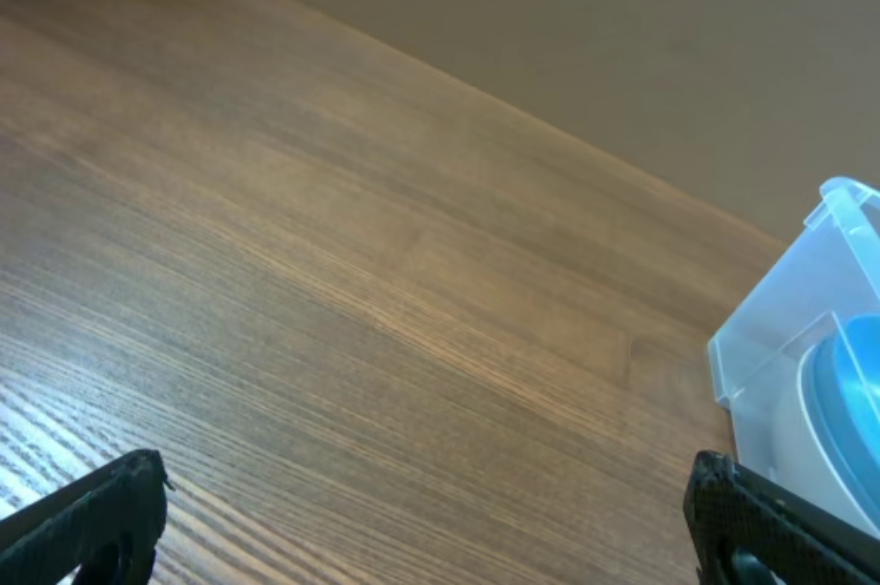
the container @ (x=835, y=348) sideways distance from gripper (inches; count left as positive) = -8
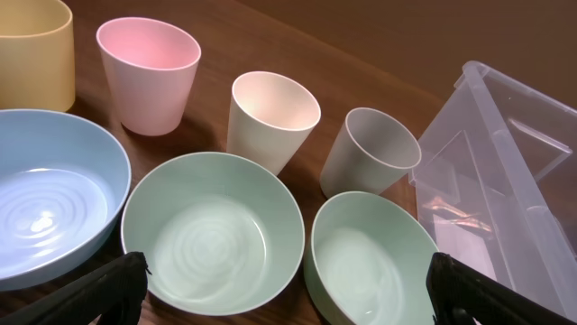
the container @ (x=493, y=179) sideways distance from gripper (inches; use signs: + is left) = -6
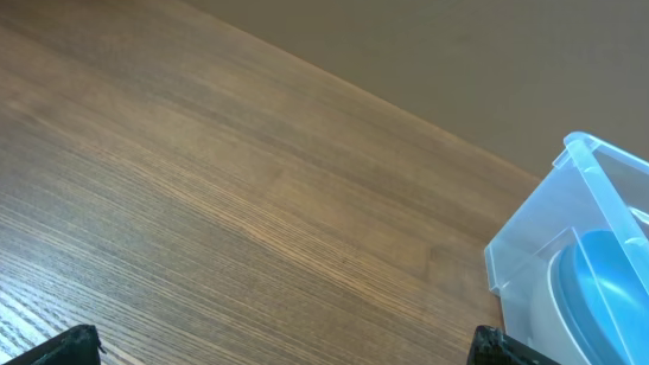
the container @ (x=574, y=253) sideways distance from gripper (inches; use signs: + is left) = -8
